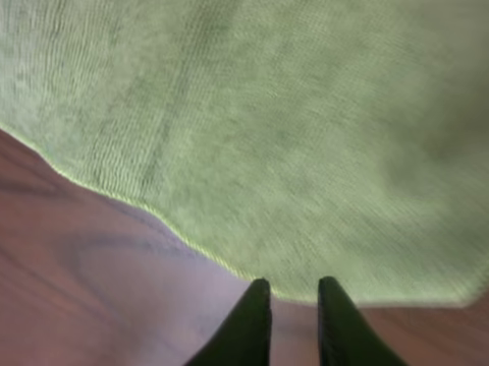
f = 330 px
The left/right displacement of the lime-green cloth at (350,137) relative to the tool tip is 2.6 cm to the right.
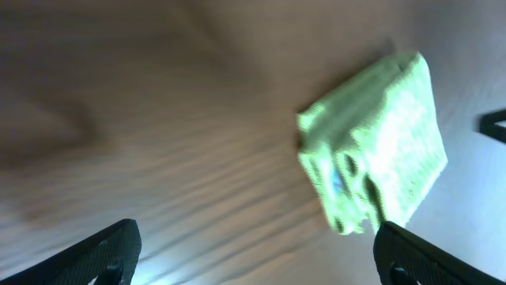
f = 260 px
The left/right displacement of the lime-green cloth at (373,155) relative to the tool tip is 8.9 cm to the right.
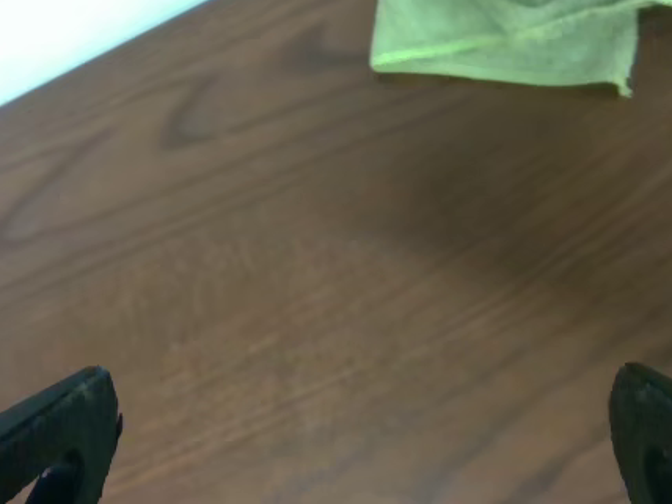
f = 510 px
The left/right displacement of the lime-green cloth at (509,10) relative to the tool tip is 7.7 cm to the right.
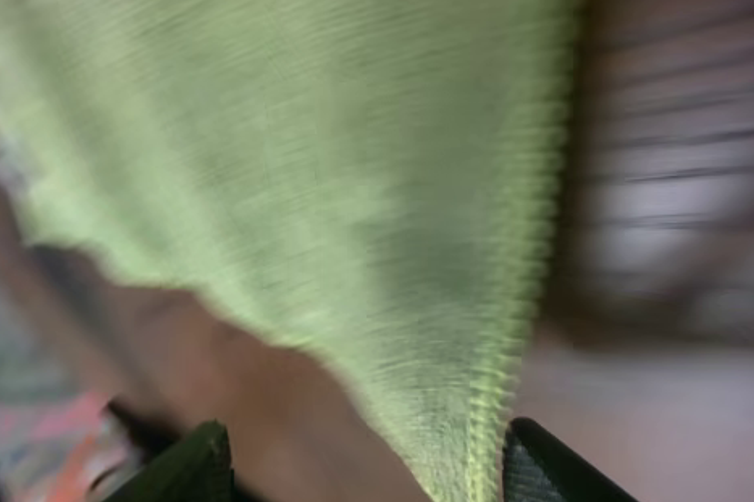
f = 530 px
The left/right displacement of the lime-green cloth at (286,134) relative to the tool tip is 1.6 cm to the left.
